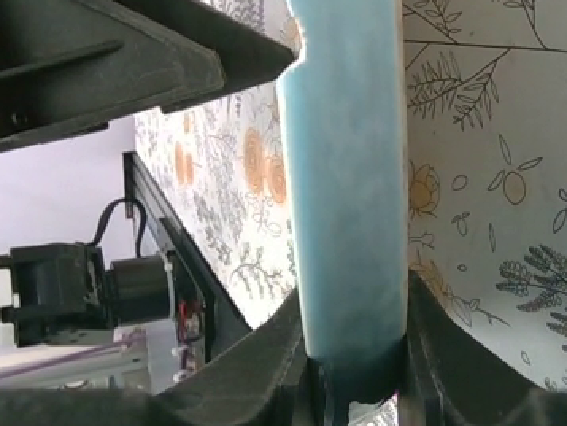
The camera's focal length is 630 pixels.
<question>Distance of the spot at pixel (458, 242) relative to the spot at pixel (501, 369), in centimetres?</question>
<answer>Around 11.6 centimetres.</answer>
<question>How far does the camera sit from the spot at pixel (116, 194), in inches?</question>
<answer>Around 35.3 inches.</answer>
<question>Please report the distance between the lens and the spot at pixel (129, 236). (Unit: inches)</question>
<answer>Around 36.1 inches.</answer>
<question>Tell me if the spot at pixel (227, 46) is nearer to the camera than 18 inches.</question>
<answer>Yes.</answer>
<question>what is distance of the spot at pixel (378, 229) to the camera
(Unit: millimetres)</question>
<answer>Around 90 millimetres.</answer>
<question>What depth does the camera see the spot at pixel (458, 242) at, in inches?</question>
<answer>Around 7.7 inches.</answer>
